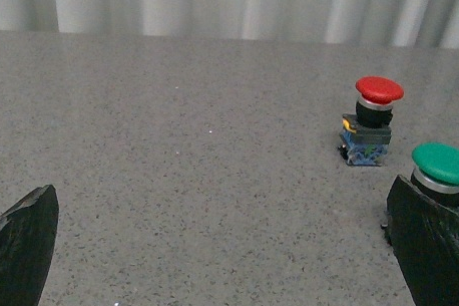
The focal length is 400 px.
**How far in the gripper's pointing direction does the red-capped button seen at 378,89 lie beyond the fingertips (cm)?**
22.1 cm

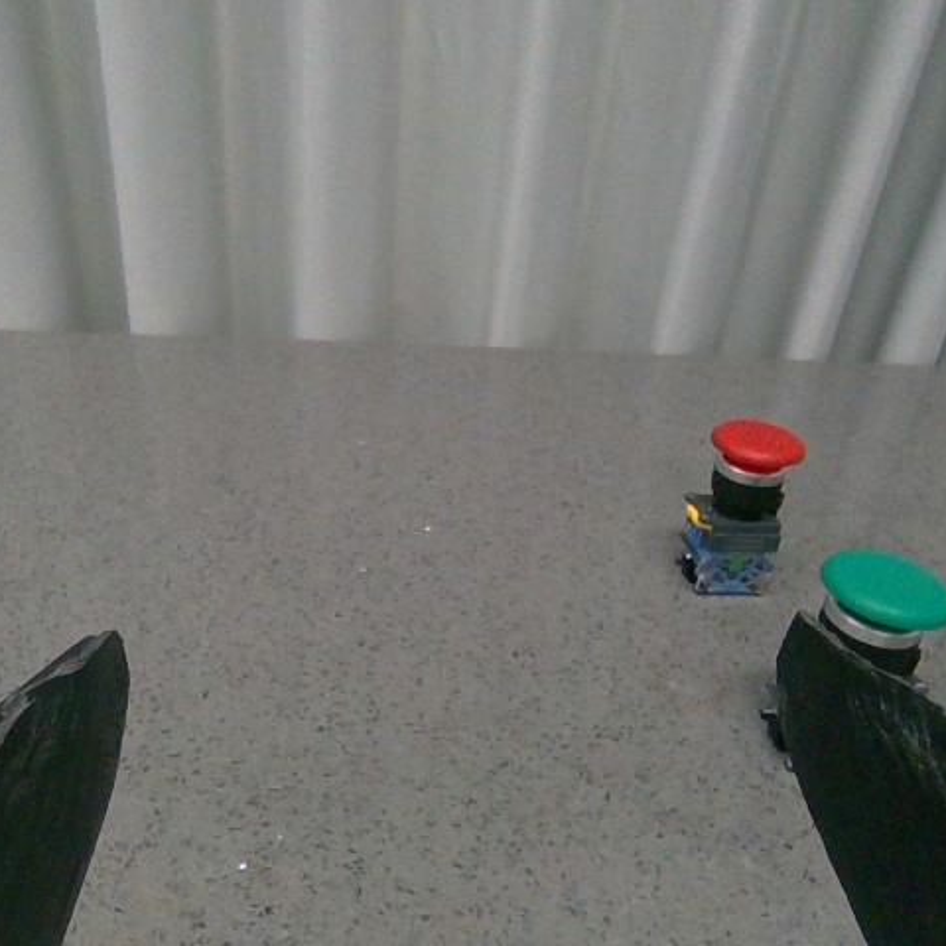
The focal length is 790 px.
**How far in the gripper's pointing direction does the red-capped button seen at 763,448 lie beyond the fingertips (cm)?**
22.0 cm

